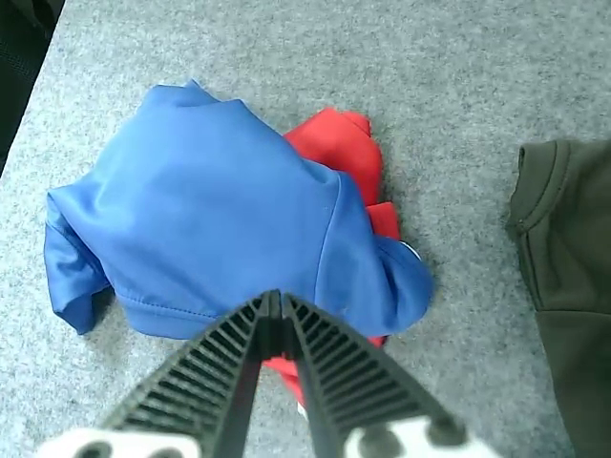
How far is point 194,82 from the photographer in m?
0.38

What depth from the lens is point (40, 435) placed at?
1.152 ft

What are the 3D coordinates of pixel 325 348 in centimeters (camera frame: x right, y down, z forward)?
(0.5, 2.8, 10.3)

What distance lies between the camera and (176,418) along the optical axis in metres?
0.08

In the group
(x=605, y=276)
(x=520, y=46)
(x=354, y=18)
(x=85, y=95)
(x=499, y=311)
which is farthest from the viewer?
(x=85, y=95)

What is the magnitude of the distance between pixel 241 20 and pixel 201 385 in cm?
37.7

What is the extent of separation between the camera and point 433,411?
0.273 feet

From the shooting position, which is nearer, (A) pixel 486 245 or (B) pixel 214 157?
(B) pixel 214 157

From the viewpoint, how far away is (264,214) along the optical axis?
25.0 cm

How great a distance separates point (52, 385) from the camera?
0.36 meters

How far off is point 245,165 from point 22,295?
0.27 meters

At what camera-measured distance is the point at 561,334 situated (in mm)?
253

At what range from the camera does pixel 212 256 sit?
260 millimetres

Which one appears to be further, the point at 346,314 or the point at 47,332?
the point at 47,332

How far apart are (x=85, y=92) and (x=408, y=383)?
444 mm

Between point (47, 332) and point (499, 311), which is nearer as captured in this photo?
point (499, 311)

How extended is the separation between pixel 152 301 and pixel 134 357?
0.09 metres

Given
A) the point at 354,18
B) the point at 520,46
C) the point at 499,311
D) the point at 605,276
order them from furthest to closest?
the point at 354,18 → the point at 520,46 → the point at 499,311 → the point at 605,276

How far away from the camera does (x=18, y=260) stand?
1.308 feet

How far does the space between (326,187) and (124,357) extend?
0.741 ft

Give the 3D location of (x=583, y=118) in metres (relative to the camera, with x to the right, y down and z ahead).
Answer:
(0.189, -0.075, 0.292)

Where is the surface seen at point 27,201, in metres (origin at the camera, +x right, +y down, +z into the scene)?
(-0.264, -0.027, 0.413)

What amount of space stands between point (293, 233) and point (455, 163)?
0.457ft
